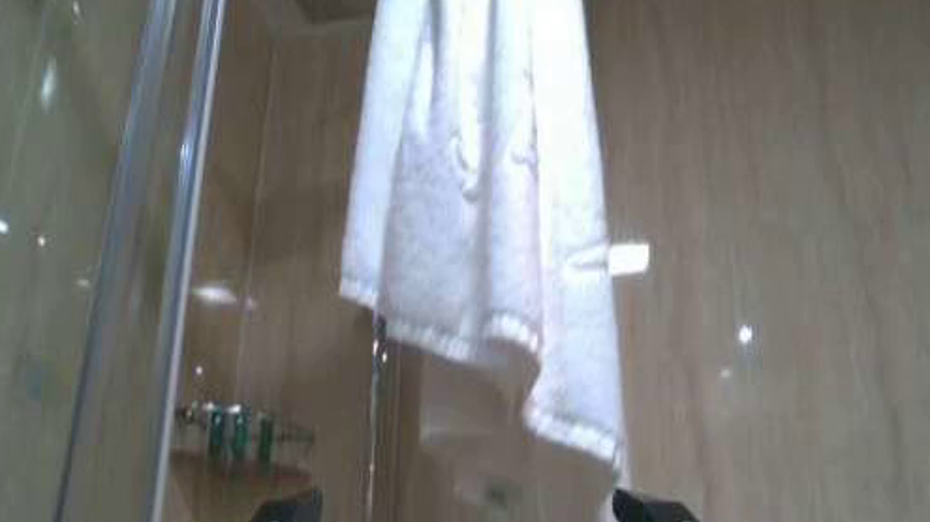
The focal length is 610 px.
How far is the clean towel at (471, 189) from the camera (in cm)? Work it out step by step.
Real size: about 26.2 cm
Edge pixels: (349, 201), (602, 177)
Size in pixels = sqrt((602 - 349)^2 + (201 - 177)^2) = 254 px
Distance = focal length * real size / size in pixels = 610 * 26.2 / 254 = 62.9 cm
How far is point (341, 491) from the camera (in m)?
1.391
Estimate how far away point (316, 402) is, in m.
1.476
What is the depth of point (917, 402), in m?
1.152
